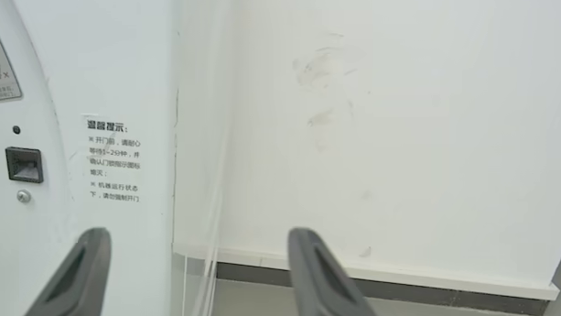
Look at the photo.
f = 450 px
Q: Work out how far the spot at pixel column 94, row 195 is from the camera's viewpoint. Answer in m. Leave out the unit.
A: 0.252
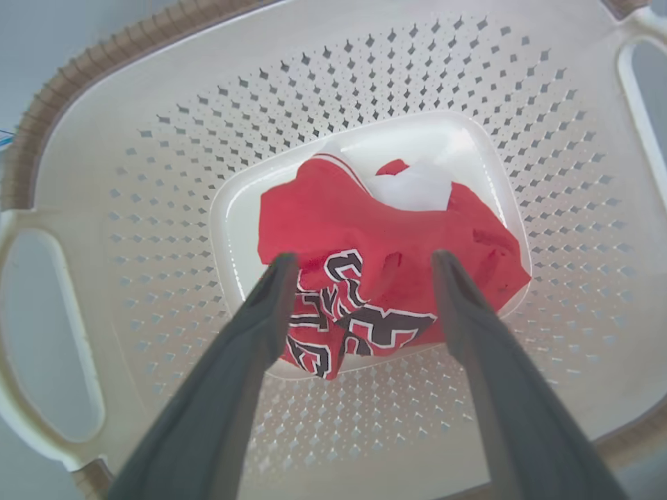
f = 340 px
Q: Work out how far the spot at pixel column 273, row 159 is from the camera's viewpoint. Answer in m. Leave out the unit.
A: 0.293
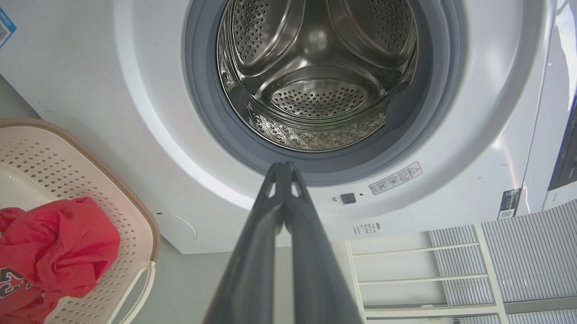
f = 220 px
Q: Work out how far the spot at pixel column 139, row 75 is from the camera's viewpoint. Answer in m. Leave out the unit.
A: 0.315
